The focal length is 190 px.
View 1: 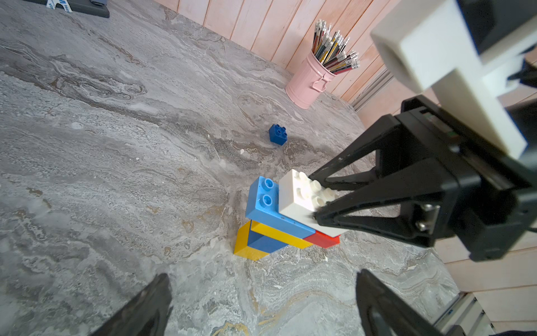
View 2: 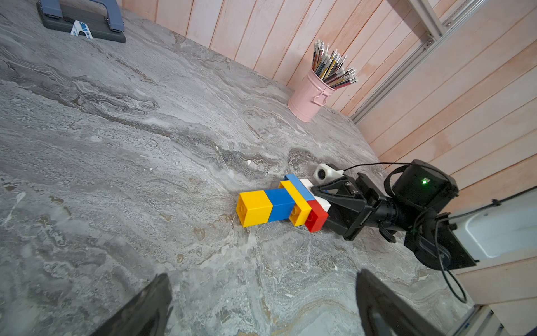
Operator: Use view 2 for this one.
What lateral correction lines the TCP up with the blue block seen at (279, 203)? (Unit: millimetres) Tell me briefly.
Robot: Roughly 21 millimetres to the right for the blue block seen at (279, 203).
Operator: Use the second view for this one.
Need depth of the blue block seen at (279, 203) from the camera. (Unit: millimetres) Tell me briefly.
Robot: I'd estimate 251 millimetres.
